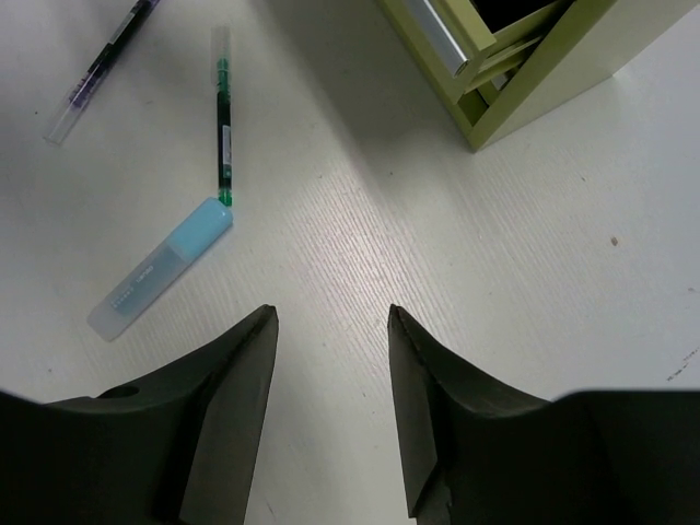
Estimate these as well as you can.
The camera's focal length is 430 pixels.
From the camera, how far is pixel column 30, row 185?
The scene depth at pixel column 30, row 185 is 11.8 inches.
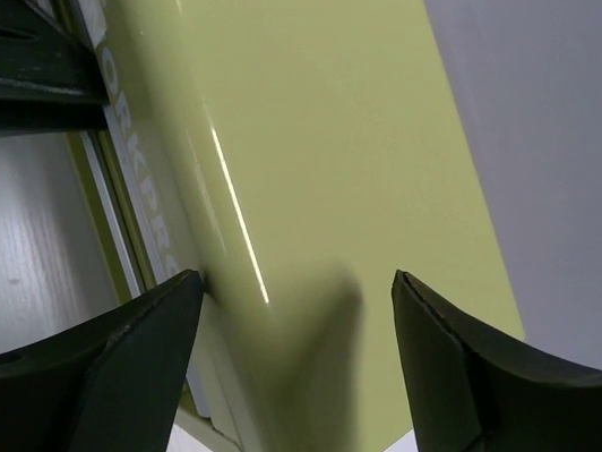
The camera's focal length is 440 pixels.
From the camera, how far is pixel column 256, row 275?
The scene depth at pixel column 256, row 275 is 5.7 inches.
